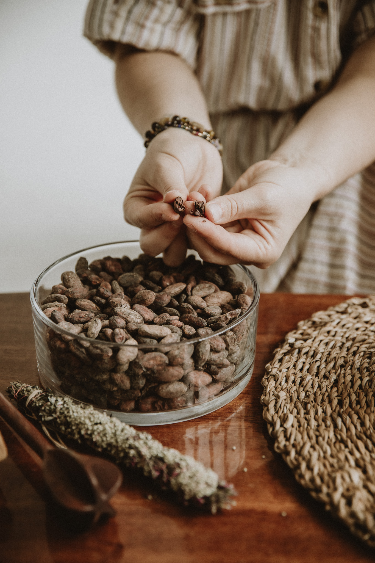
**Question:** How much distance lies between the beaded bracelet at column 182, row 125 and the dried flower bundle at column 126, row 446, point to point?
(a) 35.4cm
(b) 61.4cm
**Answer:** (a) 35.4cm

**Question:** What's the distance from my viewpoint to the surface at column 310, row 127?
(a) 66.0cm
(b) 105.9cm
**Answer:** (a) 66.0cm

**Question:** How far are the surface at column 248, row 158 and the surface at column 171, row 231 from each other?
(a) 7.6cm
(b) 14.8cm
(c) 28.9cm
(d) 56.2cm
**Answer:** (c) 28.9cm

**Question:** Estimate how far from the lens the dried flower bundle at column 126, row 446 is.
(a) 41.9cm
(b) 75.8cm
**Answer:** (a) 41.9cm

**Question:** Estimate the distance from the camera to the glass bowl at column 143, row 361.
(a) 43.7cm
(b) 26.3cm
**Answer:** (a) 43.7cm

